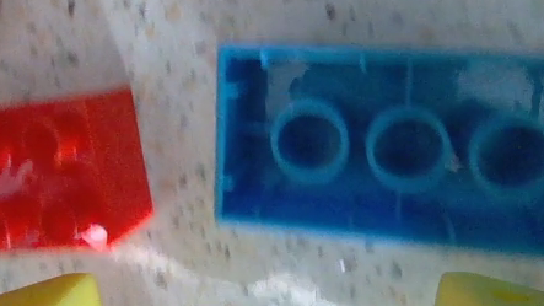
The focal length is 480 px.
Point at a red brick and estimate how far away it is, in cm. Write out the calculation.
Pixel: (43, 170)
Edge pixels: (37, 103), (60, 247)
Size in the image = √((60 − 37)² + (247 − 103)²) = 146 px
True size ≈ 3.0 cm
Depth = focal length × true size ÷ size in the image = 480 × 3.0 ÷ 146 = 9.9 cm
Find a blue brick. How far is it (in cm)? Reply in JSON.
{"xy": [416, 151], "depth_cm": 8.0}
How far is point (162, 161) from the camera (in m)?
0.112
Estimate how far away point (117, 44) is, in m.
0.110
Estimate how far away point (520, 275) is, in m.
0.098
